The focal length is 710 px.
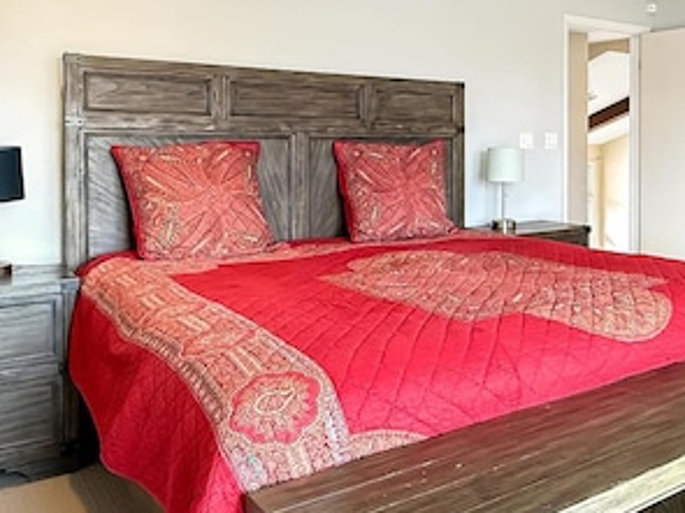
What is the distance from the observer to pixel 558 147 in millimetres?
4662

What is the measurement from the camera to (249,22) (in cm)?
364

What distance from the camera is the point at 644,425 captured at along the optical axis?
5.23 ft

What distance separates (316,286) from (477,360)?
33.4 inches

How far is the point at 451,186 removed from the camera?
4.16m

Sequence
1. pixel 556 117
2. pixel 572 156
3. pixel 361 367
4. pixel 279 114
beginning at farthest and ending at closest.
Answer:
pixel 572 156 → pixel 556 117 → pixel 279 114 → pixel 361 367

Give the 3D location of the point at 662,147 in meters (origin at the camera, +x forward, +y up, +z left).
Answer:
(4.95, 0.82, -2.43)

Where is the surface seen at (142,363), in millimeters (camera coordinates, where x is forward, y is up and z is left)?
(1977, -259, 484)

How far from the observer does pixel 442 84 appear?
408 cm

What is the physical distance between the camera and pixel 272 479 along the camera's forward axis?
4.78ft

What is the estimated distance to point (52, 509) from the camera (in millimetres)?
2731

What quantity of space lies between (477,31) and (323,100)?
3.99ft

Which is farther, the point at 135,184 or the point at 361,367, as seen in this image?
the point at 135,184

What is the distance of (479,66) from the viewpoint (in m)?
4.31

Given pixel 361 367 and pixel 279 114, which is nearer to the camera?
pixel 361 367

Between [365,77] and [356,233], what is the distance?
910 millimetres

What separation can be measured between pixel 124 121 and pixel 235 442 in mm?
2270

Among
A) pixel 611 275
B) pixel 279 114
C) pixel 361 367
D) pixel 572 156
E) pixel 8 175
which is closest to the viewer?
pixel 361 367

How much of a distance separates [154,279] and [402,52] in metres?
2.11

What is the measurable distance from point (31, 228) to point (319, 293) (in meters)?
1.65

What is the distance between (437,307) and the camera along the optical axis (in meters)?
2.04

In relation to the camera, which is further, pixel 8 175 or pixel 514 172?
pixel 514 172

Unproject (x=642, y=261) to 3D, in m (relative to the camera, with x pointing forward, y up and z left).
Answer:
(2.73, -0.02, -1.22)
